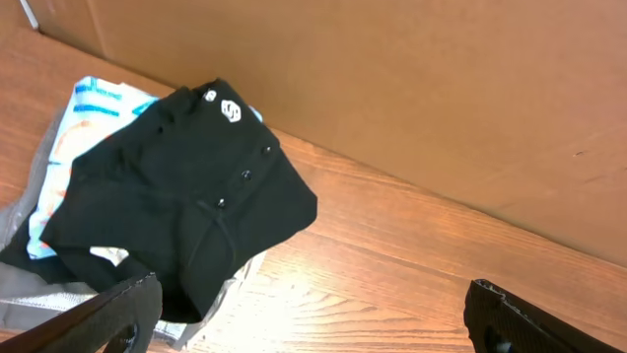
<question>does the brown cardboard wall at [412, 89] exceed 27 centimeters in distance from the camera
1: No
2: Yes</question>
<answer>2</answer>
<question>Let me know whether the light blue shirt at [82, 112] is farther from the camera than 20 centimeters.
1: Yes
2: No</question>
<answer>1</answer>
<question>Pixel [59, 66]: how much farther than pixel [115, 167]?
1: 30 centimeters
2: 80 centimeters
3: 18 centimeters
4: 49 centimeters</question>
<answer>3</answer>
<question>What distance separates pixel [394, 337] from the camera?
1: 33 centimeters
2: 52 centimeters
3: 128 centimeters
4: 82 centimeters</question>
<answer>2</answer>
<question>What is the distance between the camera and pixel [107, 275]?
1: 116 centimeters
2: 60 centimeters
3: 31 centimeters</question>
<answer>3</answer>
